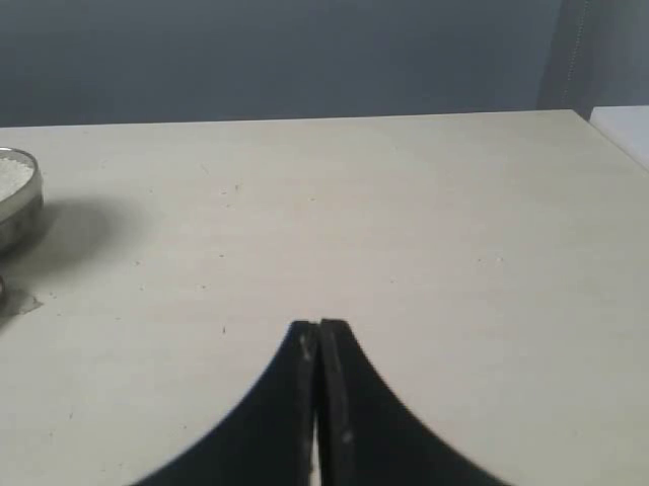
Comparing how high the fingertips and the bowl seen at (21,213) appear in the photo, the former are lower.
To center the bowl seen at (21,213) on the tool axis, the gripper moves 241 millimetres to the left and 64 millimetres down.
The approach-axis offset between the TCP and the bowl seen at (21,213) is 288 millimetres.
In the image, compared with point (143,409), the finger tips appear higher.
